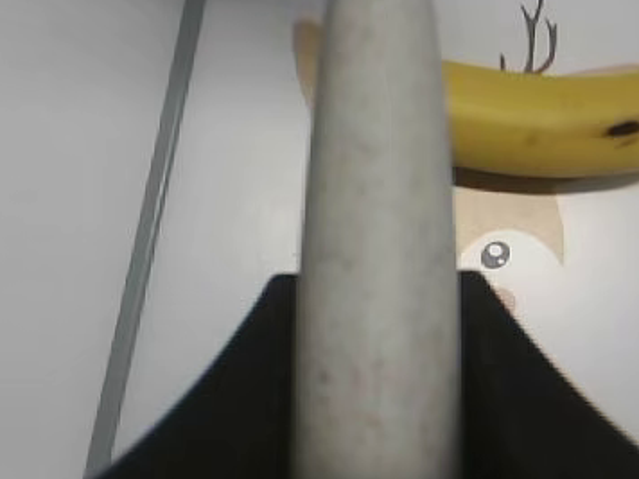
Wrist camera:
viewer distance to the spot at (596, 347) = 322 millimeters
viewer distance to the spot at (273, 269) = 334 millimeters
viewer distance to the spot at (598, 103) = 302 millimeters
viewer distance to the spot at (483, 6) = 343 millimeters
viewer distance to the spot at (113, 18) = 355 millimeters
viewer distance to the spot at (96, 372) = 336 millimeters
